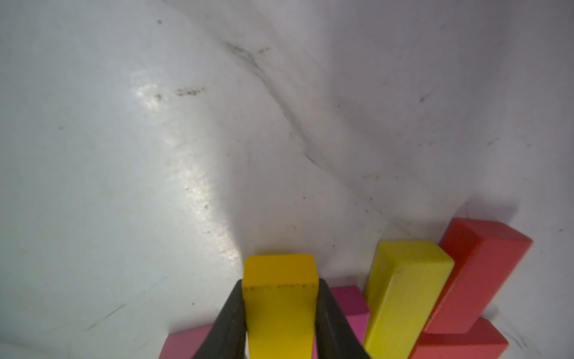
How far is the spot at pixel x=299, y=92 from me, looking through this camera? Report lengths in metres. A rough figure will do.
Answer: 0.07 metres
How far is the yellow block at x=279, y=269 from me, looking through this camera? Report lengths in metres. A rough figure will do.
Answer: 0.08 metres
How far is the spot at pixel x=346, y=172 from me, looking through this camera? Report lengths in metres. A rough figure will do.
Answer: 0.08 metres
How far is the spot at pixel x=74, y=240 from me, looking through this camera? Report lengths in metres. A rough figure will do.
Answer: 0.09 metres
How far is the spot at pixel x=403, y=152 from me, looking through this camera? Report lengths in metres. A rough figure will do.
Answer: 0.08 metres
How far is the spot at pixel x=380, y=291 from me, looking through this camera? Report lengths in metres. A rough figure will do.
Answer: 0.10 metres
